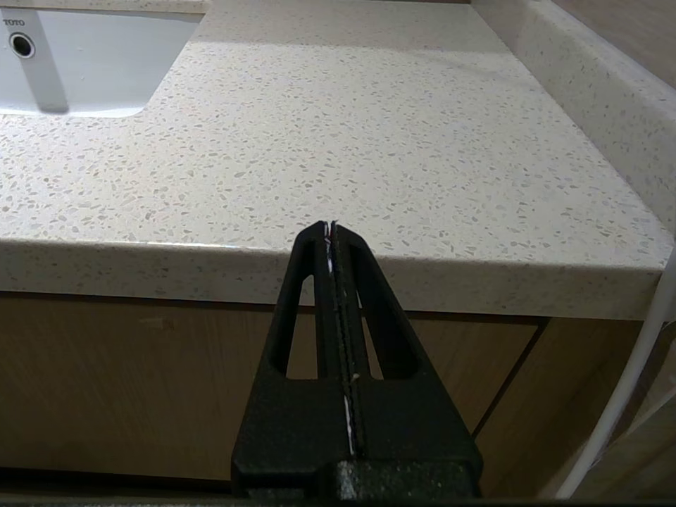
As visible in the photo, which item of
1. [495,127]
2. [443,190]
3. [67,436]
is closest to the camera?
[443,190]

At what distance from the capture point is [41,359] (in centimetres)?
28.8

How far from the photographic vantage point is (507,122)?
33.4 centimetres

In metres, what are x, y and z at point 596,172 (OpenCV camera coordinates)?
(0.157, -0.049, 0.293)

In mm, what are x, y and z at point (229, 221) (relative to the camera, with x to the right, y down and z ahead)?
(-56, -16, 229)

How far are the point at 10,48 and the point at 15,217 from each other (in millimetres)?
500

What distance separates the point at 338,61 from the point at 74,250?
0.931ft

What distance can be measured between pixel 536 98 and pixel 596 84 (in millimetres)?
50

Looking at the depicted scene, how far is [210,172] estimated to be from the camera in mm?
260

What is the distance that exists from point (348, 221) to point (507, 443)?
28.1 centimetres

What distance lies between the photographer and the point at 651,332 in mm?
245

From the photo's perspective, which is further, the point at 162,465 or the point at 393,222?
the point at 162,465

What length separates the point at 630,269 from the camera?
230 millimetres

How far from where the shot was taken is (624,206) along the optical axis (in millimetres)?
267

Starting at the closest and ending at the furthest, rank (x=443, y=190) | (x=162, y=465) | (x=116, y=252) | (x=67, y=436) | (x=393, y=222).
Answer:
(x=116, y=252) < (x=393, y=222) < (x=443, y=190) < (x=67, y=436) < (x=162, y=465)

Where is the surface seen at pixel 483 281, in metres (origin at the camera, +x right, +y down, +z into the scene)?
(0.071, 0.014, 0.231)

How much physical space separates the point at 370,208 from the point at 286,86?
0.16m

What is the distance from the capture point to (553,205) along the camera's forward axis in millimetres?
263

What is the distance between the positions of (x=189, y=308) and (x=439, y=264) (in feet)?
0.46

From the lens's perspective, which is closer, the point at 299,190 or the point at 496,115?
the point at 299,190

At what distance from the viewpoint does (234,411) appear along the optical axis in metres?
0.34

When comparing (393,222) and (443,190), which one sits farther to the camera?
(443,190)

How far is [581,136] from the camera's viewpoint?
1.072 ft
